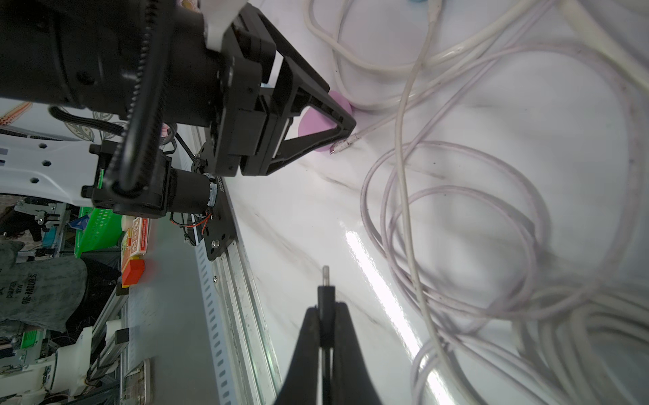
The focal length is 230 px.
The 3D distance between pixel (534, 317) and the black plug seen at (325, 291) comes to 11.7 centimetres.
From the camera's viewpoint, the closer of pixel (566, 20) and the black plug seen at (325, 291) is the black plug seen at (325, 291).
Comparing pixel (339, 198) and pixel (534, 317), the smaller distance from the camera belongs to pixel (534, 317).
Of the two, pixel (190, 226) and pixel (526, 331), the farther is pixel (190, 226).
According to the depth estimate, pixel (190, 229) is 42.5 centimetres from the camera.
